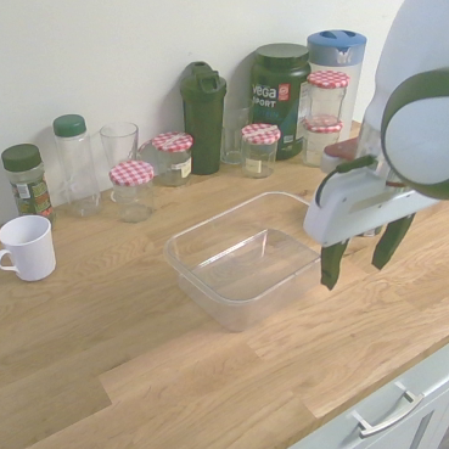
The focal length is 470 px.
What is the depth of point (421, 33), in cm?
41.3
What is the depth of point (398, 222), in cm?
59.5
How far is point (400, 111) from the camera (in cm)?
36.5
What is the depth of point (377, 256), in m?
0.643
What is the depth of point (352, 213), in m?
0.517
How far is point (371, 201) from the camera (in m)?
0.524
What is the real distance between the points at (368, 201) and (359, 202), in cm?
1.3
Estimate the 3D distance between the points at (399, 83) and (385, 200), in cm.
13.7
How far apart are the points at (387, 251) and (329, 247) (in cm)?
10.5
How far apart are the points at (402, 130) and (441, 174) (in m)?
0.044
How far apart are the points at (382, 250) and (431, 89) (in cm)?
32.7
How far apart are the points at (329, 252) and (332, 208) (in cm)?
10.0
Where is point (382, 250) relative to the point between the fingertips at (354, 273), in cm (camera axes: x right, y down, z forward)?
3.6, -3.1, -0.2
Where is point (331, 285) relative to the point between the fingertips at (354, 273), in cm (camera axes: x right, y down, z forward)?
-3.9, 1.4, -2.4
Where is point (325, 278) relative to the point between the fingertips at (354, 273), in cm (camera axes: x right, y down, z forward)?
-4.5, 0.5, -1.7
